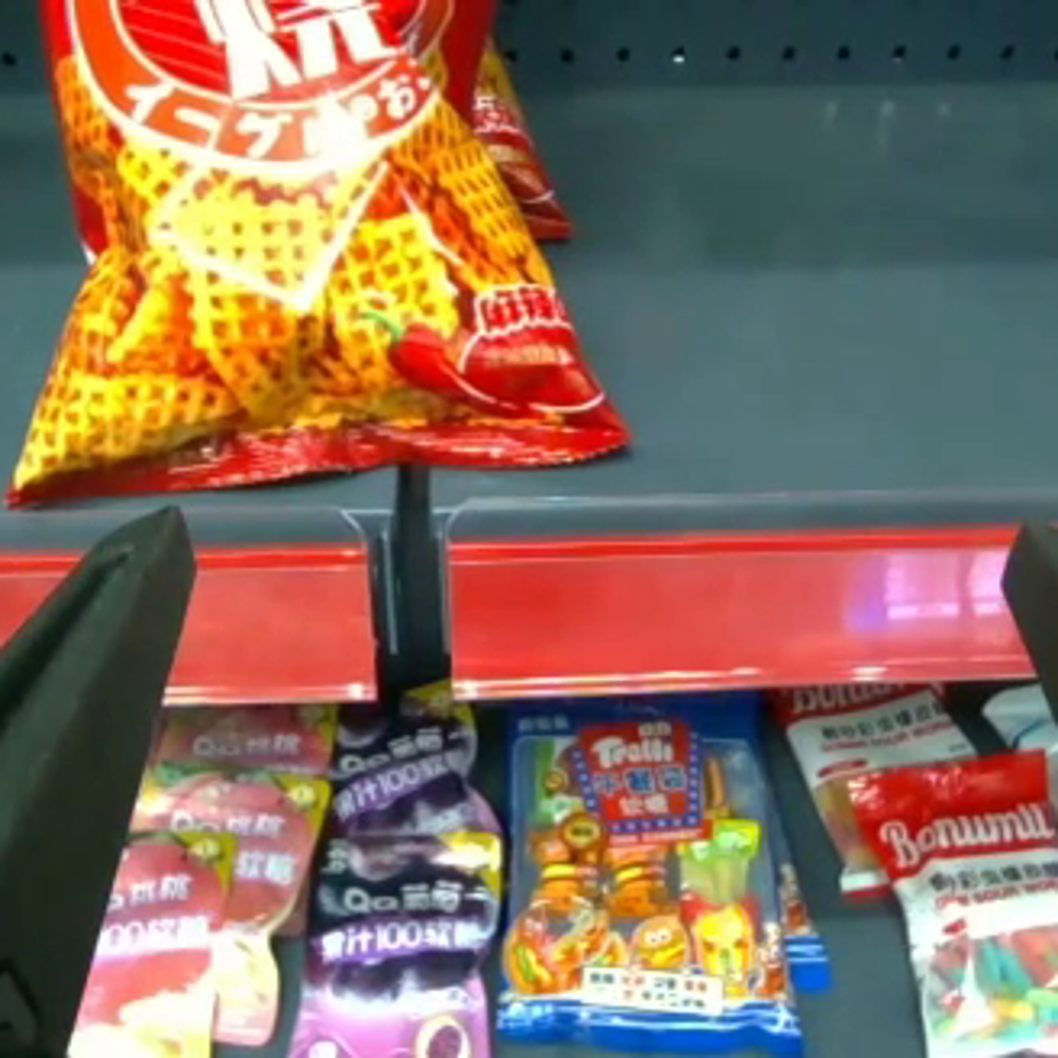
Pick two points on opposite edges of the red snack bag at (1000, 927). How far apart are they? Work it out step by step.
Actual size ≈ 17.1 cm
Edges: (950, 761), (1038, 1052)
Apparent size = sqrt((1038 - 950)^2 + (1052 - 761)^2) = 304 px
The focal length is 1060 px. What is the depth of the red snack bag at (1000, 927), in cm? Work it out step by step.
Depth = focal length * actual size / apparent size = 1060 * 17.1 / 304 = 59.6 cm
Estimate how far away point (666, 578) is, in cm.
26.1
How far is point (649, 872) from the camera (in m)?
0.62
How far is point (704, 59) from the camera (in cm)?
45.8
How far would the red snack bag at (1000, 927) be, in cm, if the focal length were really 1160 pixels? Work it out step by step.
Depth = focal length * actual size / apparent size = 1160 * 17.1 / 304 = 65.2 cm
